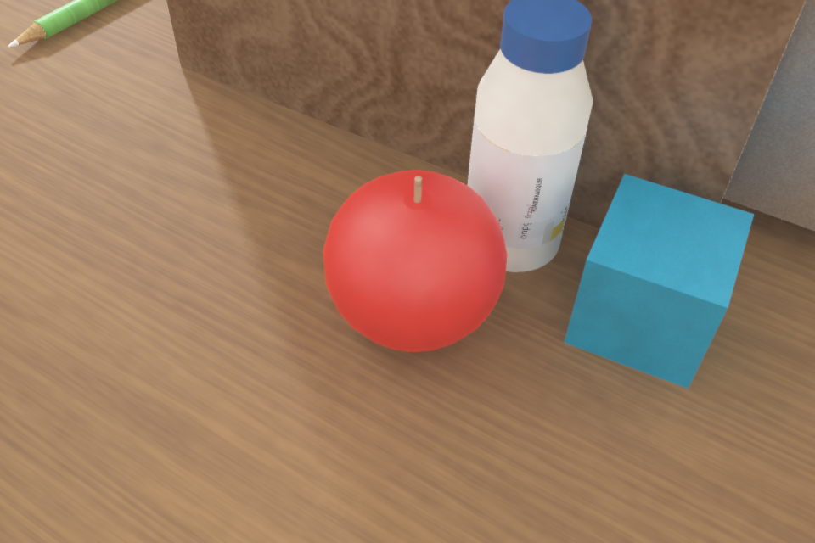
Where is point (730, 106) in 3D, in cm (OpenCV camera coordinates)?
(11.6, -6.0, 30.7)

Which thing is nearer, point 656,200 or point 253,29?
point 656,200

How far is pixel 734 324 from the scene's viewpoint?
0.34 meters

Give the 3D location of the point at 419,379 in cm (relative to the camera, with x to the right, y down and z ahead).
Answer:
(0.5, 4.1, 32.5)

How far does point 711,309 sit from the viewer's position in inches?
11.45

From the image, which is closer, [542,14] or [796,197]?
[542,14]

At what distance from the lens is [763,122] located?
0.34m

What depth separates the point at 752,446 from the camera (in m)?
0.31

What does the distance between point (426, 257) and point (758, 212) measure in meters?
0.18

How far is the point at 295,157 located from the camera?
0.41 meters

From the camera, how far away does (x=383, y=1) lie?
354 millimetres

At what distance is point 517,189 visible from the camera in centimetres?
32.5

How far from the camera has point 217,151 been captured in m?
0.41

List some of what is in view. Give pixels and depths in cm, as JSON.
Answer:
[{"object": "block", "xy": [658, 279], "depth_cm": 29.5}]

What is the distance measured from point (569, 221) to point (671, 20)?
109 millimetres

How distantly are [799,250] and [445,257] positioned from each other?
0.18 meters

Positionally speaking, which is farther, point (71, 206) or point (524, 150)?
point (71, 206)

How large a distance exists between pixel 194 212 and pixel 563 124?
0.560ft
